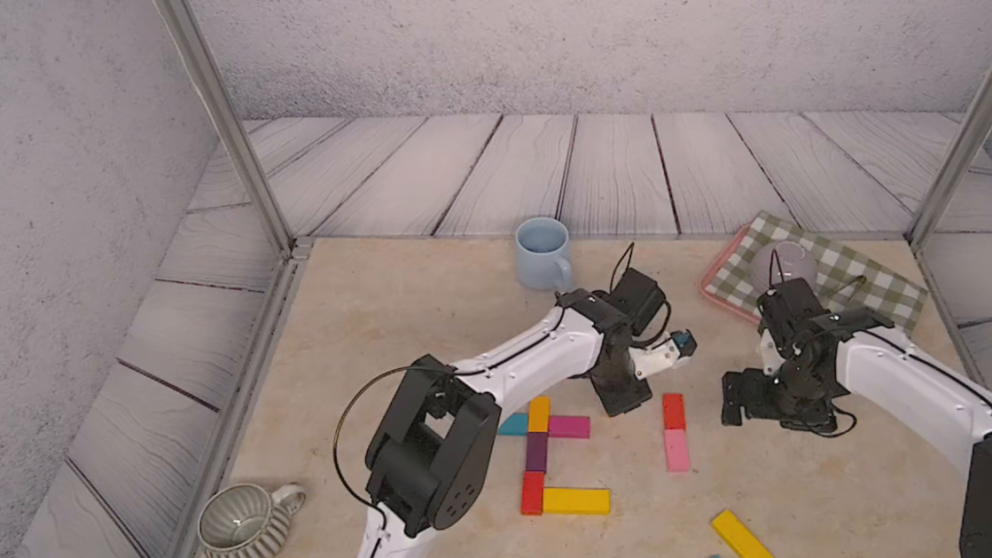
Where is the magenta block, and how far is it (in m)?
(562, 427), 0.984 m
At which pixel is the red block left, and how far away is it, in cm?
(532, 483), 93.7 cm
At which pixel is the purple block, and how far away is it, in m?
(536, 442), 0.962 m
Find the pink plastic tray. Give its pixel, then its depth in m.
(730, 251), 1.207 m
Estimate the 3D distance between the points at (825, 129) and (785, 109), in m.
0.086
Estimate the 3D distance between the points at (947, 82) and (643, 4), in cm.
49.6
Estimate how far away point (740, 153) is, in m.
1.146
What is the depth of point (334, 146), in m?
1.127
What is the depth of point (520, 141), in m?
1.121
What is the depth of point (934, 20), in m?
0.961
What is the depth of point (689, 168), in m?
1.164
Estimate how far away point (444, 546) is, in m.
0.877
